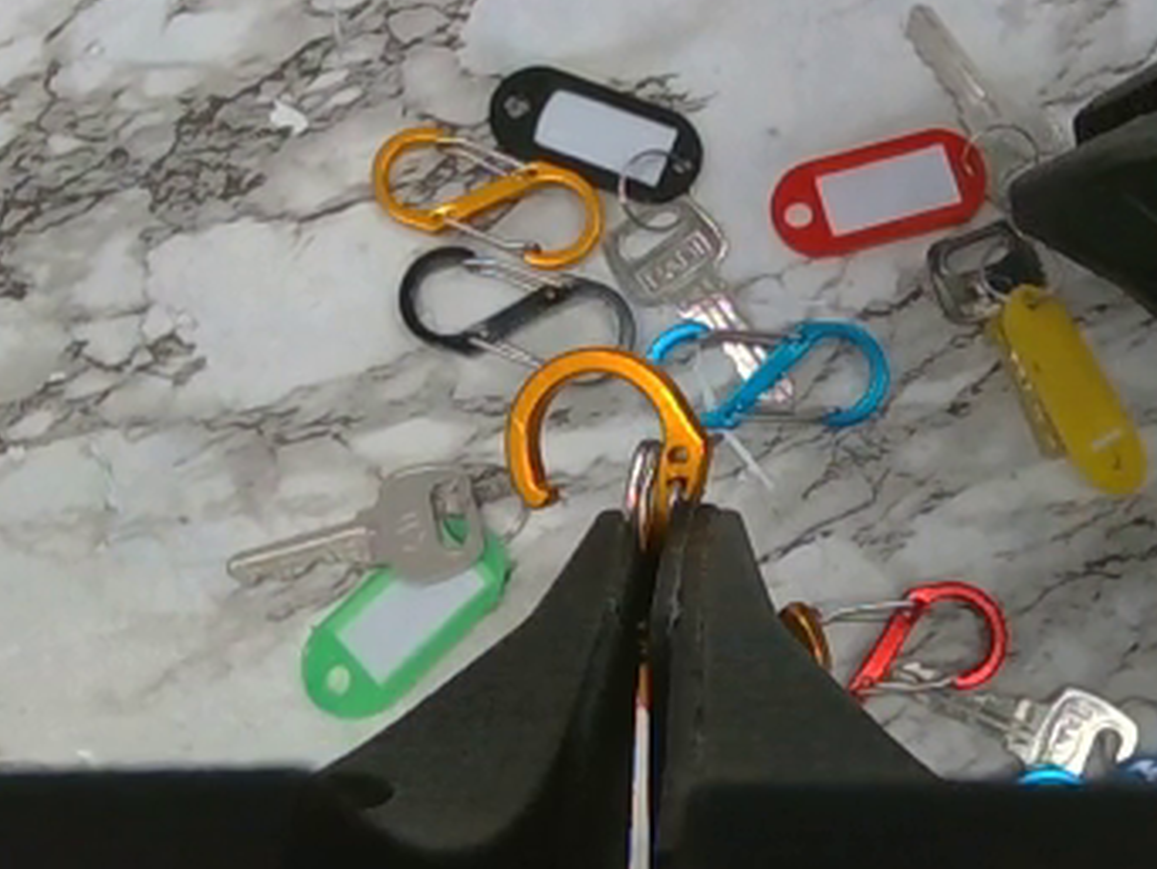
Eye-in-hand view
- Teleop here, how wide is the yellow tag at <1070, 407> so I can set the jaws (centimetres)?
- approx. 1.9 cm
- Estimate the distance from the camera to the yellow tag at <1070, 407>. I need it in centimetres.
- approx. 28.1 cm
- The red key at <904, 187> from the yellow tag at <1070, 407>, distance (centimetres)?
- approx. 6.0 cm
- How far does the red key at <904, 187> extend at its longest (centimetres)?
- approx. 4.9 cm
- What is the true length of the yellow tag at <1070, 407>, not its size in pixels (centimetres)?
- approx. 4.9 cm
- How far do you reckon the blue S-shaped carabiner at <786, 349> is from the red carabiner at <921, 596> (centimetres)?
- approx. 5.9 cm
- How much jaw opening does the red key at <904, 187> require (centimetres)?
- approx. 2.2 cm
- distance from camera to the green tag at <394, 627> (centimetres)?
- approx. 27.1 cm
